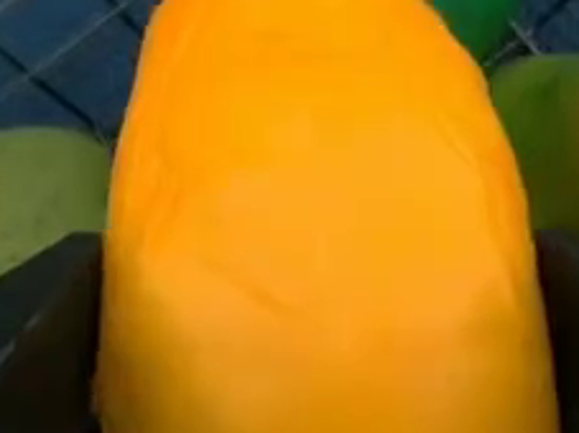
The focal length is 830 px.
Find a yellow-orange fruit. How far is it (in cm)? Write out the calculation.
Position in the image: (322, 271)
Edges: (105, 249), (534, 249)
Apparent size = 534 − 105 = 429 px
Physical size ≈ 4.9 cm
Distance from the camera = focal length × physical size ÷ apparent size = 830 × 4.9 ÷ 429 = 9.5 cm
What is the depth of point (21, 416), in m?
0.076
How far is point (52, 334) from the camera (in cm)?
8.4
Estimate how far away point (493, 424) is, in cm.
8.5
